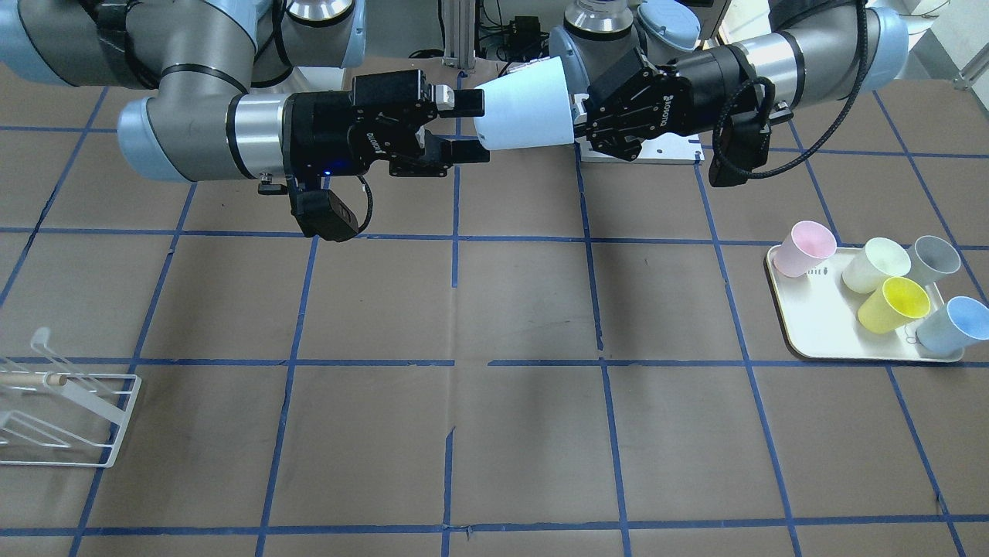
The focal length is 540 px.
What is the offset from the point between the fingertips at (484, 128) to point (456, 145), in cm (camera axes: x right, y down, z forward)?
-2.9, 0.4, 4.5
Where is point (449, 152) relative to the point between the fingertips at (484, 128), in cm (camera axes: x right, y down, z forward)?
-3.6, 1.1, 4.5
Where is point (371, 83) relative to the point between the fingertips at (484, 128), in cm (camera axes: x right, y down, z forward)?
-8.9, -1.8, -6.4
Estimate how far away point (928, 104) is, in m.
1.210
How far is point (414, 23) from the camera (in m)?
2.302
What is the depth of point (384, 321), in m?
0.884
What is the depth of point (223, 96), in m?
0.478
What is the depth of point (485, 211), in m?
0.998
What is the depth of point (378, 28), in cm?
228.5
